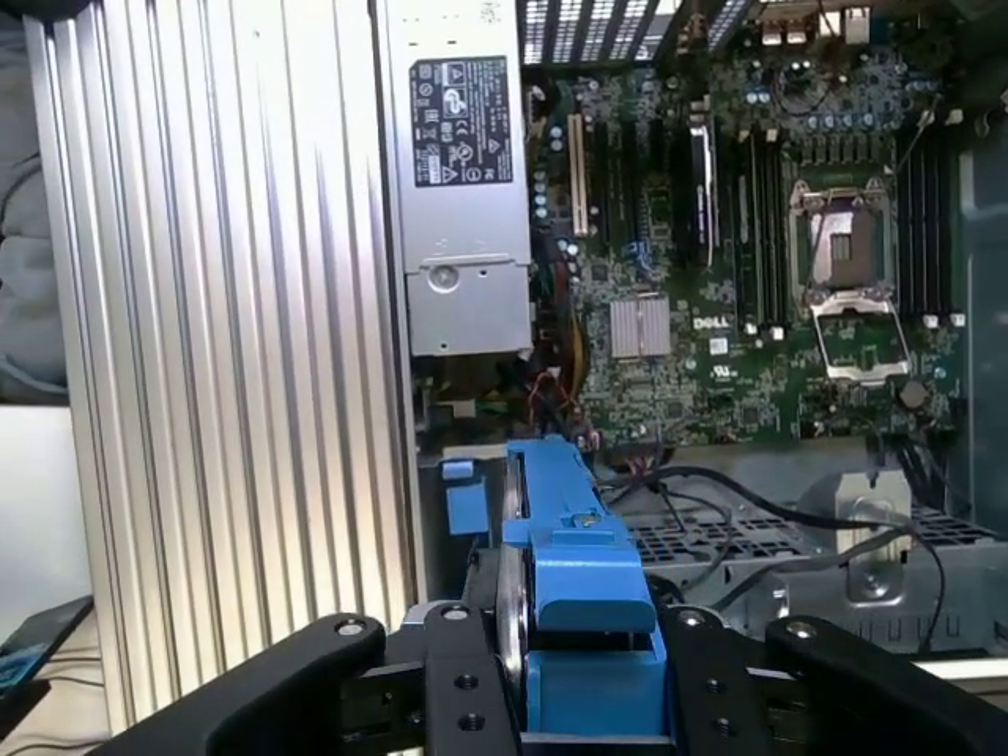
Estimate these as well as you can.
Looking at the motherboard at (747, 224) and the blue bracket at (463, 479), the one that is larger in real life is the motherboard.
Which way the motherboard at (747, 224) moves to reach the blue bracket, left or right in the image: left.
In image terms, the vertical direction the motherboard at (747, 224) must move to reach the blue bracket is down.
